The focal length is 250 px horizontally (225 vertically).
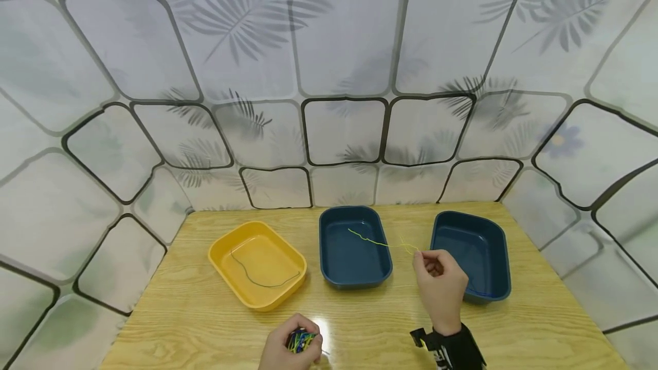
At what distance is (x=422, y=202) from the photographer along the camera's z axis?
78.1 centimetres

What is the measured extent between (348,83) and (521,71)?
1.183ft

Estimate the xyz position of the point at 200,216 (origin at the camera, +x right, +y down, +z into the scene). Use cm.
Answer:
(-40.2, 11.2, 78.0)

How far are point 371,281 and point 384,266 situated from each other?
5.5 cm

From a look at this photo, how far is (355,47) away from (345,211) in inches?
17.33

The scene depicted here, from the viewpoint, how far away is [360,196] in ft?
2.475

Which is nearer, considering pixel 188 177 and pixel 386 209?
pixel 188 177

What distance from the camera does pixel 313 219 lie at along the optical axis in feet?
2.514

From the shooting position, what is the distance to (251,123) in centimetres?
57.0

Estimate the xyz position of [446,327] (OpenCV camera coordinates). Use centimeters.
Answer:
(17.7, 23.9, 37.0)

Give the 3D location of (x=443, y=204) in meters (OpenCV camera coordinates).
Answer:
(0.365, 0.068, 0.780)

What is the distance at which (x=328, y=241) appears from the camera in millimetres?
673

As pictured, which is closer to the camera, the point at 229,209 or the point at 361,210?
the point at 361,210

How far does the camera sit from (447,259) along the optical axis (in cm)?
40.8

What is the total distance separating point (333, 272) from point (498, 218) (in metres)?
0.528

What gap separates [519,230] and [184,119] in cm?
92.5

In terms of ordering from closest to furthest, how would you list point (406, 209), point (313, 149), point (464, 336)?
point (464, 336) < point (313, 149) < point (406, 209)

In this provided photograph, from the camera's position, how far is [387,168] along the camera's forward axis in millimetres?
669

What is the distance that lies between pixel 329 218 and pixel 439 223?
30.8cm

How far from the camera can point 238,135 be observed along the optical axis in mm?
592

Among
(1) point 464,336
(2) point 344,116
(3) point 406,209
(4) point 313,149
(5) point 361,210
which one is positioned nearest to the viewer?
(1) point 464,336

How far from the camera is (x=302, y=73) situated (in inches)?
19.45

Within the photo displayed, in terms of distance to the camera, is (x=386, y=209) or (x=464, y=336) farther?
(x=386, y=209)
